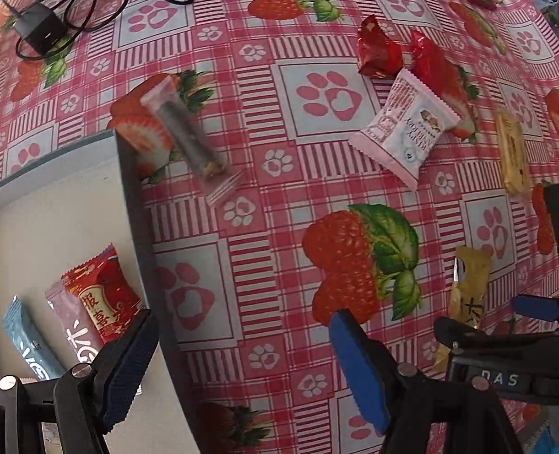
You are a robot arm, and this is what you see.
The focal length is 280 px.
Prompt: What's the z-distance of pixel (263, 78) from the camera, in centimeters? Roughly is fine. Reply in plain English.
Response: Seen from the camera, pixel (263, 78) lies at a depth of 26 centimeters.

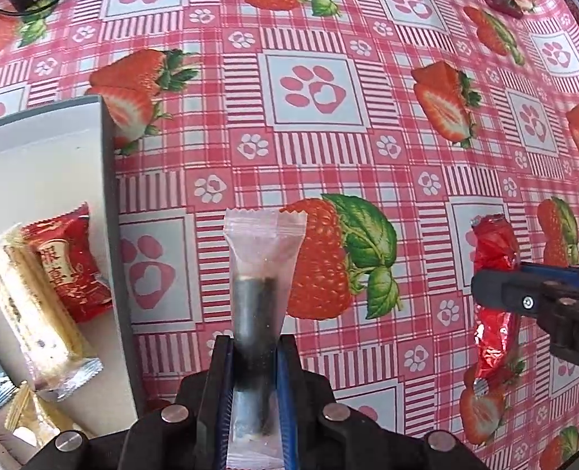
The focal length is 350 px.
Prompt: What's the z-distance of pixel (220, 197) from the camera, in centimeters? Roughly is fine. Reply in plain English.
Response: Seen from the camera, pixel (220, 197) lies at a depth of 20 centimeters.

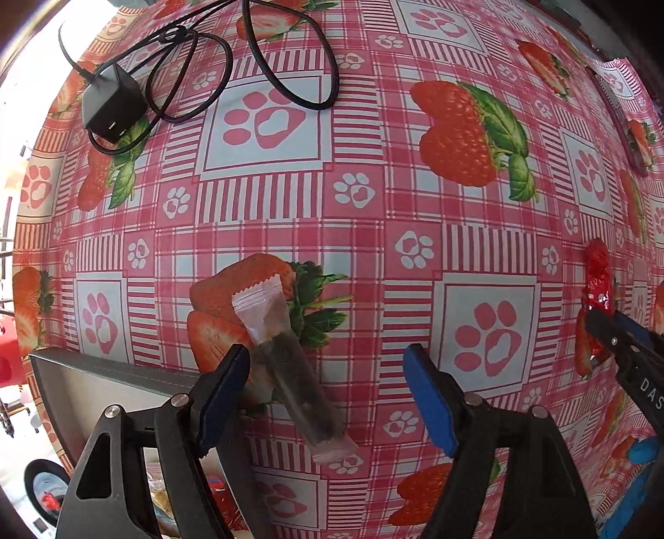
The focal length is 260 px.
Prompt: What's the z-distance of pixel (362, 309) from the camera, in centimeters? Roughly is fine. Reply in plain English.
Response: Seen from the camera, pixel (362, 309) lies at a depth of 11 centimeters.

